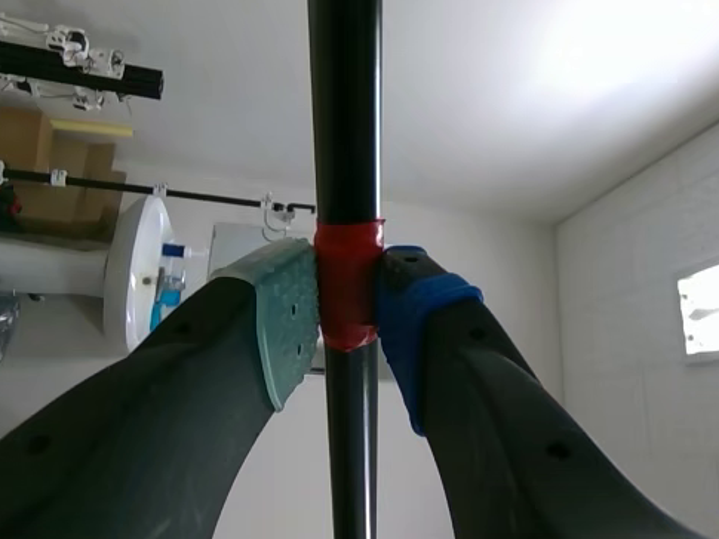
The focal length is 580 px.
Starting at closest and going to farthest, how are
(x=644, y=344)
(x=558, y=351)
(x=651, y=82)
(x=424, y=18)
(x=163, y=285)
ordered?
(x=424, y=18), (x=651, y=82), (x=644, y=344), (x=163, y=285), (x=558, y=351)

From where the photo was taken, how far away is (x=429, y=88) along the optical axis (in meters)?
1.838

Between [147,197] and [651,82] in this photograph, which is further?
[147,197]

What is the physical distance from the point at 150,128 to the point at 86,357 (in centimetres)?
92.8

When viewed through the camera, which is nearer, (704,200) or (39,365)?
(704,200)

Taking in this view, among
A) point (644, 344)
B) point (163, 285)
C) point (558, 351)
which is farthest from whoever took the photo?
point (558, 351)

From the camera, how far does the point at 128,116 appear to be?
6.969 feet

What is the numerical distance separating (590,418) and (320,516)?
121.1 centimetres

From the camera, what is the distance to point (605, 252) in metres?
2.486

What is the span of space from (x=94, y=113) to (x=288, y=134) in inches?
27.28

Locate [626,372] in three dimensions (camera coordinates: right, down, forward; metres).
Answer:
(1.075, 0.417, 2.278)

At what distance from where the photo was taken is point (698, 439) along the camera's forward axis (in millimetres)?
1872

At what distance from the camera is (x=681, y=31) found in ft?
4.918

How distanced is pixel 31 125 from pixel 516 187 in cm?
188.2

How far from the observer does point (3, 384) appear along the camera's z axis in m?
2.257

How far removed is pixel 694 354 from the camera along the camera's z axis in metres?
1.903

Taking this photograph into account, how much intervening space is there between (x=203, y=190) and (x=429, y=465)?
1552 millimetres

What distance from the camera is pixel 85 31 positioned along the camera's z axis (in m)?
1.682

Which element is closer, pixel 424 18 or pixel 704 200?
pixel 424 18

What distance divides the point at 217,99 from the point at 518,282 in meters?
1.642

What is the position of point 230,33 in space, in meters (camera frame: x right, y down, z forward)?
(-0.365, -0.672, 1.643)

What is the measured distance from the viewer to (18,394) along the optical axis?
2.261 metres

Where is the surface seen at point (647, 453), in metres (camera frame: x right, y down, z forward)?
(1.076, 0.693, 2.114)
